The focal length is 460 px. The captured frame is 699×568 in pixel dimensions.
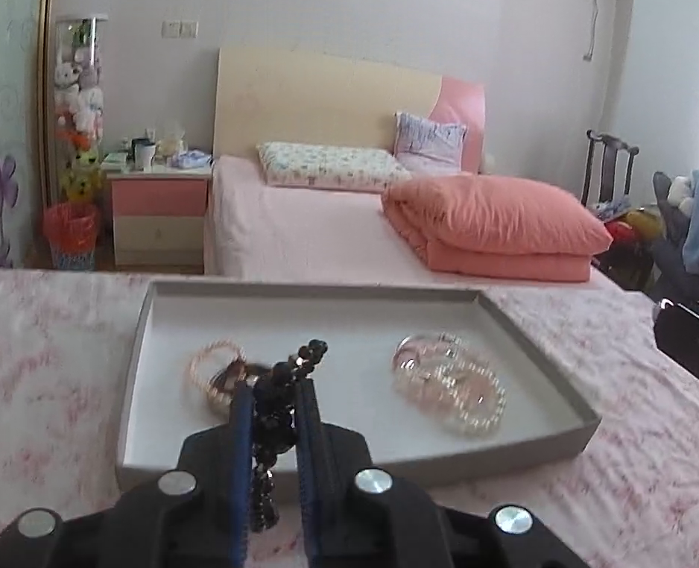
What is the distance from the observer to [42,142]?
5.777ft

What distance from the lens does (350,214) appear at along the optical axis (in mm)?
1664

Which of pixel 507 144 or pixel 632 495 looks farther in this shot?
pixel 507 144

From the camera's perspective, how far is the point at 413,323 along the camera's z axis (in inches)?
17.19

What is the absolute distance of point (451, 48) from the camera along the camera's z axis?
227.0 centimetres

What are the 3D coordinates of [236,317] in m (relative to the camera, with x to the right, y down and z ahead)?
(-0.097, 0.029, 0.386)

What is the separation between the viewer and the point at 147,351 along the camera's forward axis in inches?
12.82

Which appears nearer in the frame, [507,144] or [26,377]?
[26,377]

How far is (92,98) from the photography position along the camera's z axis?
5.564 ft

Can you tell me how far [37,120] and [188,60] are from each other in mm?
793

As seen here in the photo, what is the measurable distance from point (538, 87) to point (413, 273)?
6.585 ft

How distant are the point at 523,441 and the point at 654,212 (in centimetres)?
231.0

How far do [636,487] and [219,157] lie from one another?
7.025ft

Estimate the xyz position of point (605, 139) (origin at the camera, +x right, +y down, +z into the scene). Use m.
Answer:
(1.547, -0.827, 2.313)

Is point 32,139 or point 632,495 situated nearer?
point 632,495

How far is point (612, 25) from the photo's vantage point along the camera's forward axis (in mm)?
2489

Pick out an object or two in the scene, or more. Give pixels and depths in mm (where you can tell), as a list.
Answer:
- black bead bracelet (276, 423)
- folded coral quilt (492, 233): 1294 mm
- pink nightstand (161, 218): 1879 mm
- shallow grey tray (531, 355): 381 mm
- pale pink bead bracelet (213, 360)

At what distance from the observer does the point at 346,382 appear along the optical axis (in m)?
0.345
